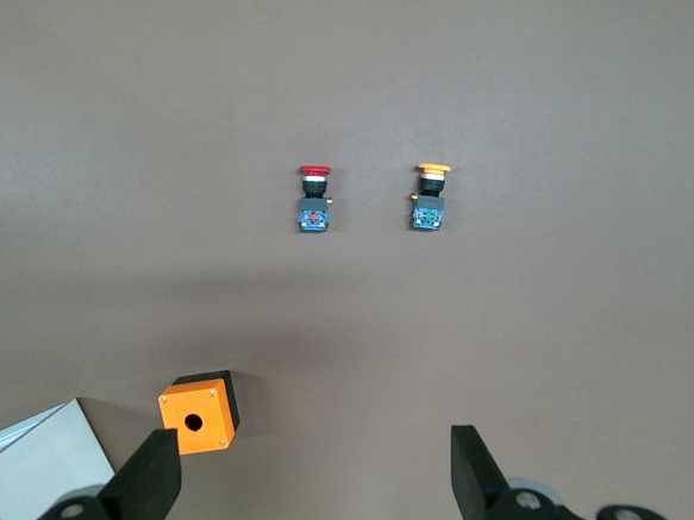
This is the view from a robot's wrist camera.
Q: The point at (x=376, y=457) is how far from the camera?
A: The point at (x=376, y=457) sits 61.7 cm from the camera.
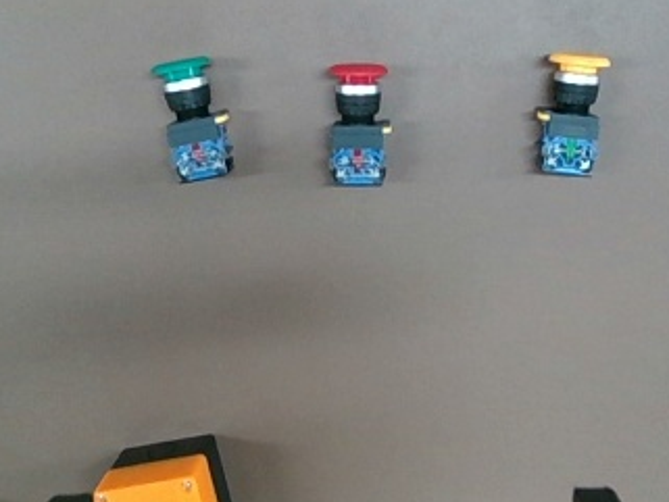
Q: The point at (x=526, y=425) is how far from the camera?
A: The point at (x=526, y=425) sits 58.4 cm from the camera.
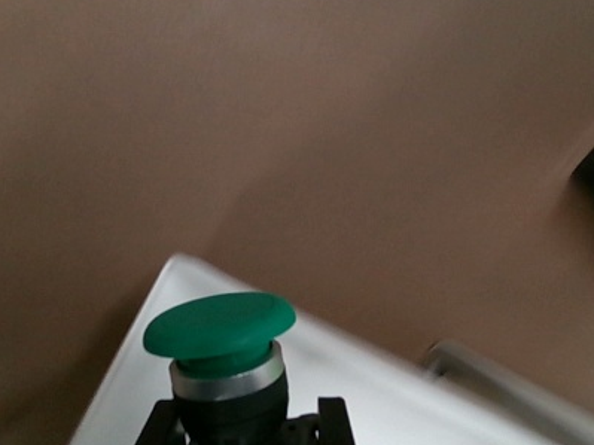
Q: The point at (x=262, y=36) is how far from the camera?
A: The point at (x=262, y=36) sits 31.3 cm from the camera.
